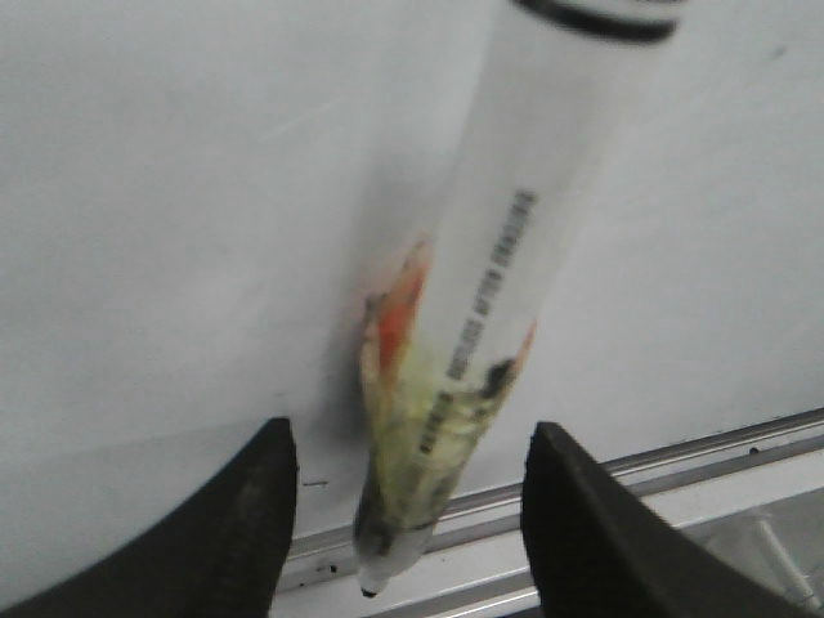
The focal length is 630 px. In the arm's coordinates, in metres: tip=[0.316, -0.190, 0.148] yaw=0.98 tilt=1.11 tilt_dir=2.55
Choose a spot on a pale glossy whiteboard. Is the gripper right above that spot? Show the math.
Pale glossy whiteboard: pixel (224, 168)
Going straight down, the gripper lands at: (410, 463)
Gap right in the image: about -0.027 m
Gap up in the image: about 0.011 m
Image right, in the arm's axes = (cos(yaw), sin(yaw)) = (cos(0.98), sin(0.98)) = (0.557, 0.830)
Image up, in the arm's axes = (-sin(yaw), cos(yaw)) = (-0.830, 0.557)
Move = gap right * image right + gap up * image up = -0.027 * (0.557, 0.830) + 0.011 * (-0.830, 0.557) = (-0.024, -0.016) m
New position = tip + move = (0.316, -0.190) + (-0.024, -0.016) = (0.292, -0.206) m
Length of the move = sqrt((-0.024)^2 + (-0.016)^2) = 0.029 m
Lined up (within 0.02 m)? 0.029 >= 0.02, so no
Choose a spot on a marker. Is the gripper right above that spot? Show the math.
Marker: pixel (447, 337)
Going straight down, the gripper lands at: (410, 463)
Gap right in the image: about 0.002 m
Gap up in the image: about -0.005 m (measured parallel to the ground, though from here the point appears above the landing spot)
Image right, in the arm's axes = (cos(yaw), sin(yaw)) = (cos(0.98), sin(0.98)) = (0.557, 0.830)
Image up, in the arm's axes = (-sin(yaw), cos(yaw)) = (-0.830, 0.557)
Move = gap right * image right + gap up * image up = 0.002 * (0.557, 0.830) + (-0.005) * (-0.830, 0.557) = (0.005, -0.001) m
New position = tip + move = (0.316, -0.190) + (0.005, -0.001) = (0.321, -0.191) m
Length of the move = sqrt(0.005^2 + (-0.001)^2) = 0.005 m
Lined up (within 0.02 m)? 0.005 < 0.02, so yes
